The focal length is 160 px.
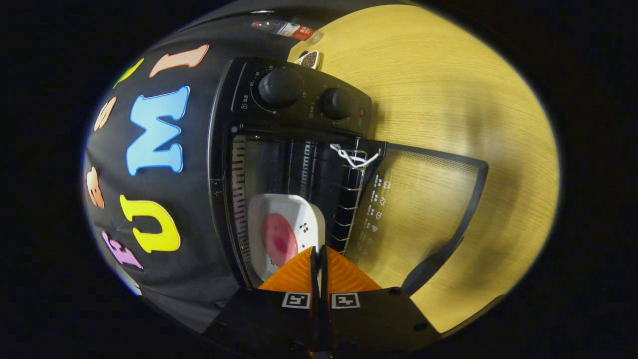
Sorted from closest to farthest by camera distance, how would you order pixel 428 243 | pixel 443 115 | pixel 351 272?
pixel 351 272, pixel 443 115, pixel 428 243

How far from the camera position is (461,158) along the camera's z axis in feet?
0.401

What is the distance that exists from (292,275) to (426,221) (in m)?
0.157

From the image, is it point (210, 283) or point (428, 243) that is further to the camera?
point (210, 283)

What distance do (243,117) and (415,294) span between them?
31.4 centimetres

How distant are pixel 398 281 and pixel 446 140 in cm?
22.6

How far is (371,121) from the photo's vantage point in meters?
0.204

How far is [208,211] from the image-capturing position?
544 mm

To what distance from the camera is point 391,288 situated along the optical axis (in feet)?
0.211

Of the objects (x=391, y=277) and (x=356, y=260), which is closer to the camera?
(x=391, y=277)

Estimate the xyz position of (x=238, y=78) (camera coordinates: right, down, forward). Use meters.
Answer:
(-0.065, -0.094, 0.085)

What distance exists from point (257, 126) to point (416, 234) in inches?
8.44

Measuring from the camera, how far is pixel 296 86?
0.106 m

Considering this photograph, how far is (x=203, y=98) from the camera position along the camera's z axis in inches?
15.61

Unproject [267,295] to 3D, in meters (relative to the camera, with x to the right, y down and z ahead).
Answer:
(-0.028, 0.063, 0.061)

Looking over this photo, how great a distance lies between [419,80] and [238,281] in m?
0.380

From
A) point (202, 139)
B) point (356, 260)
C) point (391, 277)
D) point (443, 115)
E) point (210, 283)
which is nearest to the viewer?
point (443, 115)

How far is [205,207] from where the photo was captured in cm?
53.3

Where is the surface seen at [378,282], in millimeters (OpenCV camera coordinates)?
(89, 180, 211)

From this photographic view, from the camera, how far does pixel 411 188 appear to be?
17.1cm

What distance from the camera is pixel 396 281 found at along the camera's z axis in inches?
7.34

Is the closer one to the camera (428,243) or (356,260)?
(428,243)

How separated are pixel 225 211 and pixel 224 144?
0.218 feet
